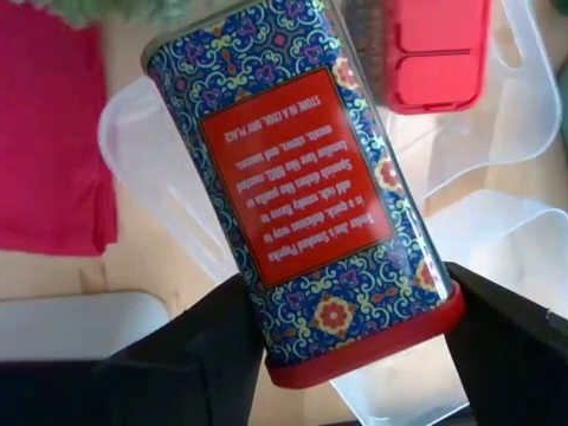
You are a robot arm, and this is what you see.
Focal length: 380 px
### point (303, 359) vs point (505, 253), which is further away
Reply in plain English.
Point (505, 253) sits farther back.

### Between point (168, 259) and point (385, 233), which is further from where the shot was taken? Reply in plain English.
The farther one is point (168, 259).

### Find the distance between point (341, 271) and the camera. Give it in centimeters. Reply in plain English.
Point (341, 271) sits about 8.2 centimetres away.

